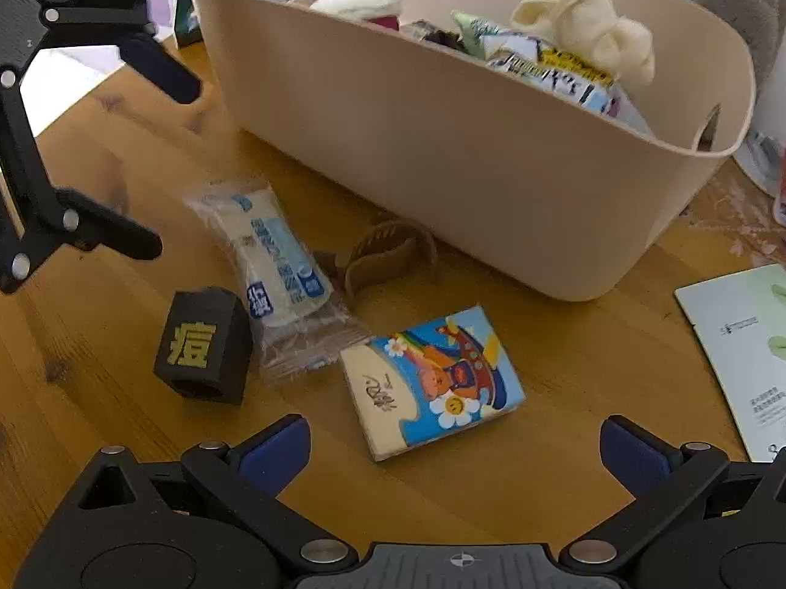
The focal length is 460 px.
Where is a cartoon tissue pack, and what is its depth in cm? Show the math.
Position in the image: (435, 379)
Opposite edges: (355, 407), (506, 353)
Span in pixels = √((506 - 355)² + (407 - 353)²) = 160 px
Real span ≈ 6.5 cm
Distance from the camera = focal length × real span / span in pixels = 460 × 6.5 / 160 = 18.7 cm
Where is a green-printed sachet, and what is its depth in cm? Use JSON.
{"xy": [780, 367], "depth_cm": 23.1}
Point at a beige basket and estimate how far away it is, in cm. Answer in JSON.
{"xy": [475, 171], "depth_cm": 17.3}
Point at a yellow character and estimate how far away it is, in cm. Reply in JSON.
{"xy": [201, 352], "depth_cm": 16.2}
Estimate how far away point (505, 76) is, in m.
0.13
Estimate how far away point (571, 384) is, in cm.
21.3
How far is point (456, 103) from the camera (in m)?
0.15
